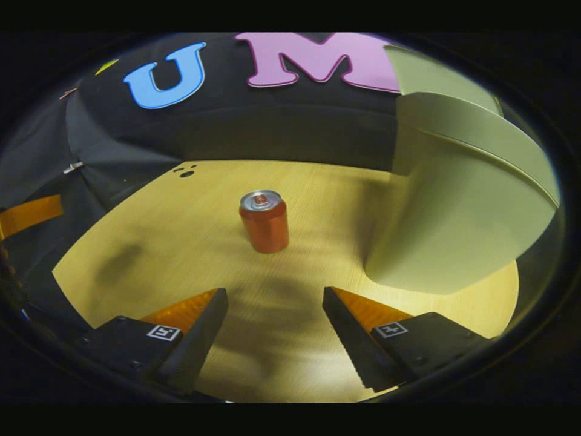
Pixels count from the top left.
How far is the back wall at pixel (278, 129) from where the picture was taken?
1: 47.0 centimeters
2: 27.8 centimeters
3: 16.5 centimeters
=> 1
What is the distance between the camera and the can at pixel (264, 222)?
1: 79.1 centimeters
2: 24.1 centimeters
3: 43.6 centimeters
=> 2
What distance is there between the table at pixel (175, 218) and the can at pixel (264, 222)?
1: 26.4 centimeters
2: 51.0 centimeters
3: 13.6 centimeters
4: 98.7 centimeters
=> 1
